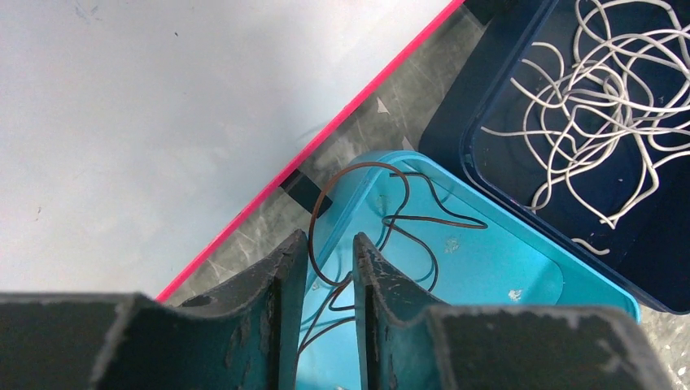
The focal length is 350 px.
Prompt: To hide the part of the teal bin located at (504, 266), which half of the photo should you cover, the left or right?
1: right
2: left
Response: 1

Prompt: Because of the navy tray located at (645, 264), which side of the frame is the risky lane, left or right?
1: left
2: right
Response: 2

Prompt: Facing the lens head-on, would the teal bin located at (504, 266) be off to your left or right?
1: right
2: left
Response: 2

Prompt: Which half, bottom or top, does the whiteboard located at (168, 97) occupy after the frame is given a three-quarter turn clockwise?
1: top
2: bottom
Response: 2

